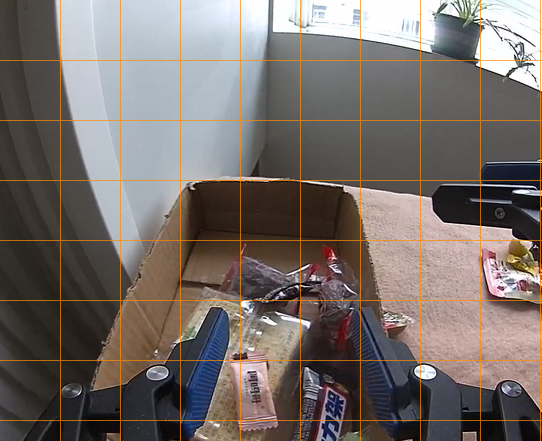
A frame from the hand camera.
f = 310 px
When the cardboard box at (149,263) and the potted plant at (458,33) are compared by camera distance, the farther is the potted plant.
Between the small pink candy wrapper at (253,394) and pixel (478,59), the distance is 90.4 cm.
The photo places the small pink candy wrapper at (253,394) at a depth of 15.5 cm.
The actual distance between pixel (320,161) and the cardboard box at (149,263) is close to 69.4 cm.
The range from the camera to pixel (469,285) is 26.7 cm.
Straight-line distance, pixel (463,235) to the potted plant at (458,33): 58.8 cm.
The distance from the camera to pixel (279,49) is 67.6 cm.
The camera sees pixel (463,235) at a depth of 33.0 cm.
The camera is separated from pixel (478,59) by 59.9 cm.
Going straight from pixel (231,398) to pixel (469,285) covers 26.3 cm.
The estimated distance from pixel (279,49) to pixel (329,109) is 20.4 cm.
